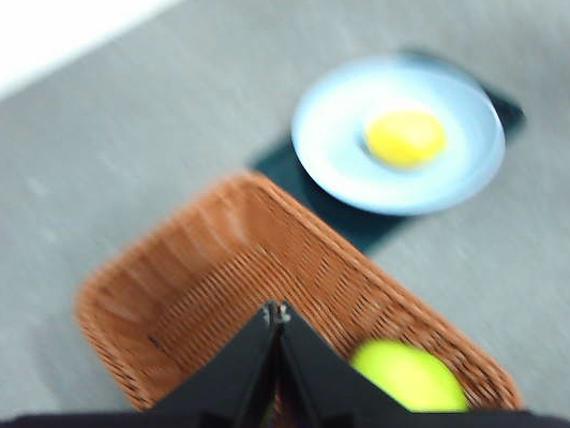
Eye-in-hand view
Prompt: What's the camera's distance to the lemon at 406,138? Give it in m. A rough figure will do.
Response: The lemon at 406,138 sits 0.46 m from the camera.

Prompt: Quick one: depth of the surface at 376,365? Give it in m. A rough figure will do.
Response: The camera is separated from the surface at 376,365 by 0.31 m.

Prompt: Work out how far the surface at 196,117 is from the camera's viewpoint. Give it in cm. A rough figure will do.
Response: The distance from the camera to the surface at 196,117 is 59 cm.

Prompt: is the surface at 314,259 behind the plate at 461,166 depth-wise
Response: no

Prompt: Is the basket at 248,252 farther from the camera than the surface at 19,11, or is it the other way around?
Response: Comparing the basket at 248,252 with the surface at 19,11, the object at greater depth is the surface at 19,11.

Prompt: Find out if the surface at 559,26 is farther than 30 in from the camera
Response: no

